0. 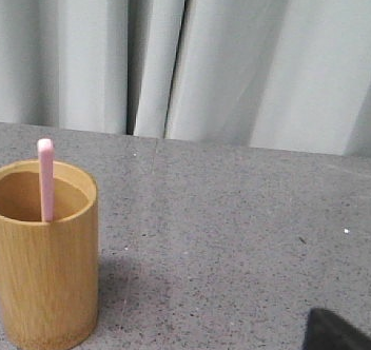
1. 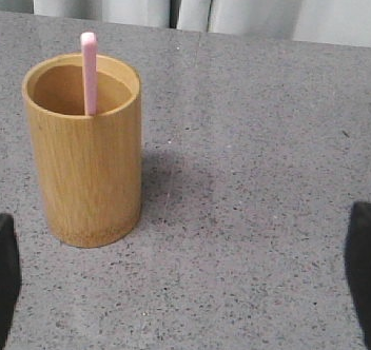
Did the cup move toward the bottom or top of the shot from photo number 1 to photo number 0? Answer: bottom
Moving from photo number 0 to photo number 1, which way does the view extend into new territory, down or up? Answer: down
